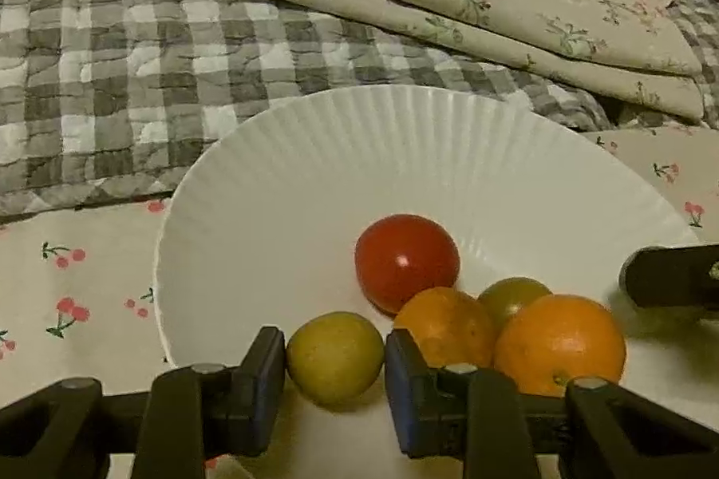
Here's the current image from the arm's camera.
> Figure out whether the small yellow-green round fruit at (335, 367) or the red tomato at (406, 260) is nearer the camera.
the small yellow-green round fruit
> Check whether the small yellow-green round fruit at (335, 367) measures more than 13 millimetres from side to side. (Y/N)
Y
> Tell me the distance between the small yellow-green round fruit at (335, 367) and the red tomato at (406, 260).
about 6.3 centimetres
